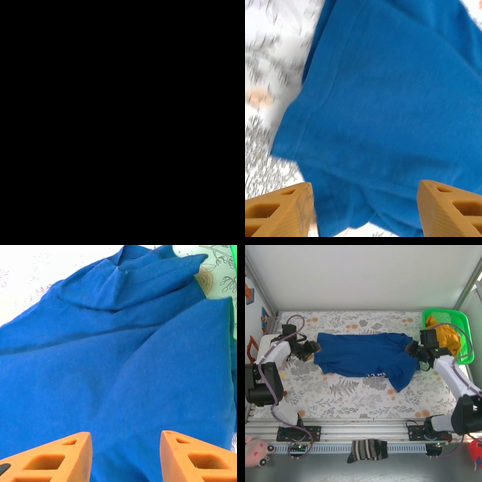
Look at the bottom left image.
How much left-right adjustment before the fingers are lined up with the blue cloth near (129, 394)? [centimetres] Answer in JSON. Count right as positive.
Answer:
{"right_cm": 0.4}
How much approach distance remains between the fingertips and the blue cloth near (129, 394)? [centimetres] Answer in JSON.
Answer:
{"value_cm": 10.4}
